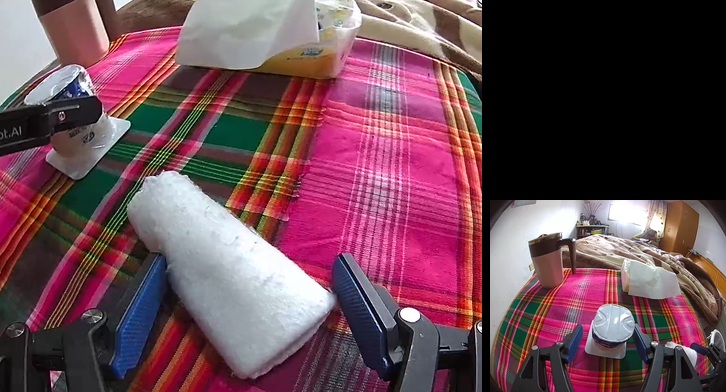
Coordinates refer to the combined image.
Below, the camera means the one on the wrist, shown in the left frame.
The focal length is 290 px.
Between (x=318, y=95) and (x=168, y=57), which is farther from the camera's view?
(x=168, y=57)

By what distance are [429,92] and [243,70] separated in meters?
0.163

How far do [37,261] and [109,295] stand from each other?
0.063 metres

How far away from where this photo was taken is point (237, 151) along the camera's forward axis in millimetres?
174

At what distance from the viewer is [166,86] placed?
23.5cm

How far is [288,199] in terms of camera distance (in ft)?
0.481

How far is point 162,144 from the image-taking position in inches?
7.39

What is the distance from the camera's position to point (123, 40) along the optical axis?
1.098 ft

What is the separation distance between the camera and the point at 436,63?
0.219 meters

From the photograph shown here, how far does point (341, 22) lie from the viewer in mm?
183

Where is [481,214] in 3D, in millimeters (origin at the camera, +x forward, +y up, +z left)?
(122, -12, -138)

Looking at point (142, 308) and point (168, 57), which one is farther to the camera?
point (168, 57)

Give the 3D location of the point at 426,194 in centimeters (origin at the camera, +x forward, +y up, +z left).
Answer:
(13.6, 0.0, -10.3)

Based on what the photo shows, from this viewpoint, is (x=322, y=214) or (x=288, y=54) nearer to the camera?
(x=322, y=214)

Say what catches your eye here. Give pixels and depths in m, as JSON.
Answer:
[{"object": "yellow tissue pack", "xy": [300, 31], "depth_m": 0.155}]

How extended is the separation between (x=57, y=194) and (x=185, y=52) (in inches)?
5.90

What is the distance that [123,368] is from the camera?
0.212 feet

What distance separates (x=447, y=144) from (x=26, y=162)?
0.333 metres
